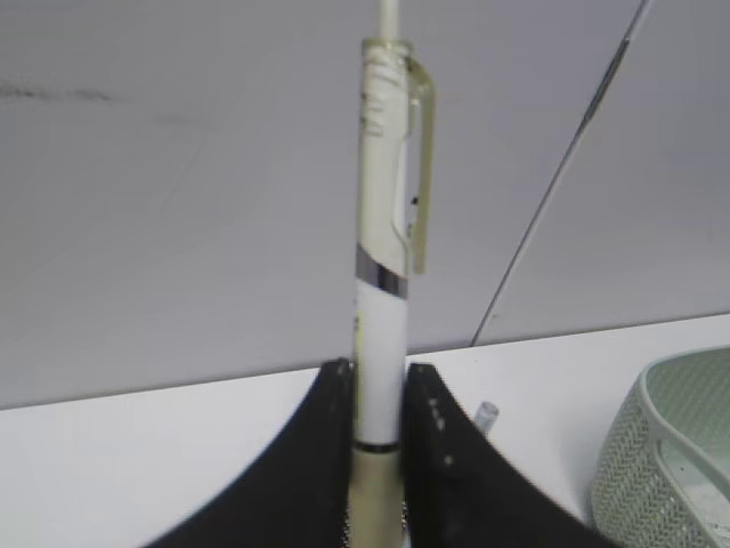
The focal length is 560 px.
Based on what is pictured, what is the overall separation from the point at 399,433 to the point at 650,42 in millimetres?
263

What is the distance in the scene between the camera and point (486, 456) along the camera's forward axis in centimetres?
8.2

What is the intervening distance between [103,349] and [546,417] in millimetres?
264

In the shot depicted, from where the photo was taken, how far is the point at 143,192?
23.5 cm

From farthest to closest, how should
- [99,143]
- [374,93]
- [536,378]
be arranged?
1. [536,378]
2. [99,143]
3. [374,93]

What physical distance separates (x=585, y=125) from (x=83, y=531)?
1.017ft

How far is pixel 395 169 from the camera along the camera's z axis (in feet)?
0.359

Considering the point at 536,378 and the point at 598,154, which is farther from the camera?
the point at 536,378

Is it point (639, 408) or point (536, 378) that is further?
point (536, 378)

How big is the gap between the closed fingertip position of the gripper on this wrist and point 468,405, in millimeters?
246

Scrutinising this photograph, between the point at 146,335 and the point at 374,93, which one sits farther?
the point at 146,335

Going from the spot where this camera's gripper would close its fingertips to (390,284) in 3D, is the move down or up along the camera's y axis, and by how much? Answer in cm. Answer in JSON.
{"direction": "up", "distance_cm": 2.9}

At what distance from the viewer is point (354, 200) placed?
0.278 meters

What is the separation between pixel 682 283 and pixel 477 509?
45.7cm

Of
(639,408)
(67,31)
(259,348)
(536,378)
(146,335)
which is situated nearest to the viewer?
(67,31)

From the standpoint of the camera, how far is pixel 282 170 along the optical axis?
0.829ft

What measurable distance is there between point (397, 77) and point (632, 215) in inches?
12.29

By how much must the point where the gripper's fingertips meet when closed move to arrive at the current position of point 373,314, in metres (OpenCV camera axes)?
(-0.001, -0.023, -0.010)

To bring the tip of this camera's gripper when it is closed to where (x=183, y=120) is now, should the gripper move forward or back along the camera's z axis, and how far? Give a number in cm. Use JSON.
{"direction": "forward", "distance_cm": 10.2}

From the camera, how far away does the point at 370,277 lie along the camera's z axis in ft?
0.363

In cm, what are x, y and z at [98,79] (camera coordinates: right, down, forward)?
(-9.5, -6.2, 20.1)

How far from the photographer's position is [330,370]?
0.113 metres

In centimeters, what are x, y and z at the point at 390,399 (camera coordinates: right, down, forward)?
(0.5, 2.8, 10.9)

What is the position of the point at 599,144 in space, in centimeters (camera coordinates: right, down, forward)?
(13.2, -6.1, 31.8)

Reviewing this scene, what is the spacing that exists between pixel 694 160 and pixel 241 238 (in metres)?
0.287

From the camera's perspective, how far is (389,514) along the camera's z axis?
0.353ft

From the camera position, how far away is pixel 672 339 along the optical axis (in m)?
0.464
